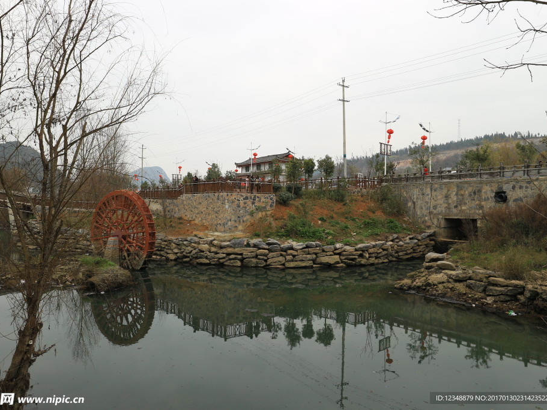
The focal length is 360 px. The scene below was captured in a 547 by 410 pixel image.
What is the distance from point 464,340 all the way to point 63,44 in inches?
329

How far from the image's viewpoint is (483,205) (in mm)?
15816

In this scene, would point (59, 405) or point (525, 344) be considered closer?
point (59, 405)

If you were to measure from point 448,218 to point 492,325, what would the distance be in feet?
32.9

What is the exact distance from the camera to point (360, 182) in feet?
68.5

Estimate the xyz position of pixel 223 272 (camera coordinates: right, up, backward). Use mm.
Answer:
(-1947, -2626, -14128)

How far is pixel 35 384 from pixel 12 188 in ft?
11.6

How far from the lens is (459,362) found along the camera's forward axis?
654 cm

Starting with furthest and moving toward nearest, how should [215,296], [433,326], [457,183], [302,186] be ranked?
[302,186] > [457,183] > [215,296] > [433,326]

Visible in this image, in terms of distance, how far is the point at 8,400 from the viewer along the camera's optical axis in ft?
11.7

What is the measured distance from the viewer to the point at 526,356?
677 centimetres

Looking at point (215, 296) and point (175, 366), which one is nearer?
point (175, 366)

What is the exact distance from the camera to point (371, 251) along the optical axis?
1541 cm

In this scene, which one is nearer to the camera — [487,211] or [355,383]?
[355,383]

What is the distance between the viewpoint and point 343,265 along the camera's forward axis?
14721 mm

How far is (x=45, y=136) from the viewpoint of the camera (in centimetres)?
340

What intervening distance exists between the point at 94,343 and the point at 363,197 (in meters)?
15.5

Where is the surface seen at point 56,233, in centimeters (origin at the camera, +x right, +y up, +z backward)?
(-206, -27, -340)

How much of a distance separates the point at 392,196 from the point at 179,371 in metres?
15.7

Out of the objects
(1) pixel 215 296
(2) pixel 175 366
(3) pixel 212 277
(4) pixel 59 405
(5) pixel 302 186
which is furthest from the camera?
(5) pixel 302 186

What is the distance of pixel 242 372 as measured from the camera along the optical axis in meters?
6.11

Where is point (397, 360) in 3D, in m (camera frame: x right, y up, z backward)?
(2.23, -2.80, -6.61)

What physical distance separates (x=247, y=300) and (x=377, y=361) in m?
4.79
